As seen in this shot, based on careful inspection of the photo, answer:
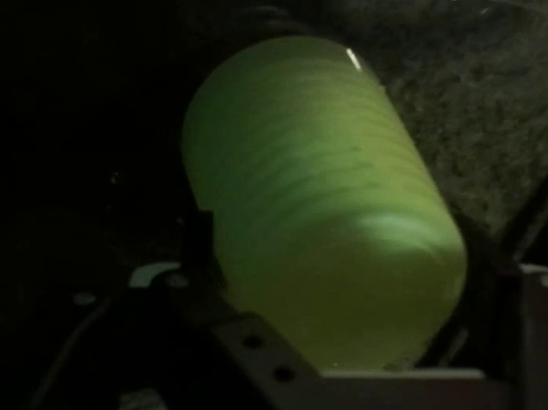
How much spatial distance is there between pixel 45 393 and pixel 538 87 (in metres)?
0.21

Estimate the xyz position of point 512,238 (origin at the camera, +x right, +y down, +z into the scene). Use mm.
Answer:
(103, 14, 264)

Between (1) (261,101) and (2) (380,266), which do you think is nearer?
(2) (380,266)

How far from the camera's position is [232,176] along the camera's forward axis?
153 millimetres

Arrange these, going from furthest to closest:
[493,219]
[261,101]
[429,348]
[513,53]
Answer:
[429,348] → [493,219] → [513,53] → [261,101]

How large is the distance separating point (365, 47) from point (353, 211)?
9.6 cm

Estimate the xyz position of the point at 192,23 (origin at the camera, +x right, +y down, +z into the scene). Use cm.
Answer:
(-2.8, -6.2, 19.4)

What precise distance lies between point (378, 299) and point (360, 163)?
0.03 meters

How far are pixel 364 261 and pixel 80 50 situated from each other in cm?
12.3

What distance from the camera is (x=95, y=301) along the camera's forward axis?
0.11 m

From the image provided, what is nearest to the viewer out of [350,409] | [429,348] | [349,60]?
[350,409]

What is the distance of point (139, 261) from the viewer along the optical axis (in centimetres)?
24.2

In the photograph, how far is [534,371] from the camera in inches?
3.67

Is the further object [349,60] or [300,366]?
[349,60]

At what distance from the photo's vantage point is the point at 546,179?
0.25m

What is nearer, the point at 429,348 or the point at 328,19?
the point at 328,19

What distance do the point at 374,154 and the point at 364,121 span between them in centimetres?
1.3

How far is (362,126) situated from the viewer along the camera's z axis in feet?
0.51

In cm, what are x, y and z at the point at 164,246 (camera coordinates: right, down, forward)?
(-4.6, 1.7, 23.9)

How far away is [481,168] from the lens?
242 mm

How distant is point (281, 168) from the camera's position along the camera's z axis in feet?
0.47

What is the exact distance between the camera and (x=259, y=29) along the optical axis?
198 millimetres

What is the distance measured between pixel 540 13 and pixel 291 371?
0.584 ft
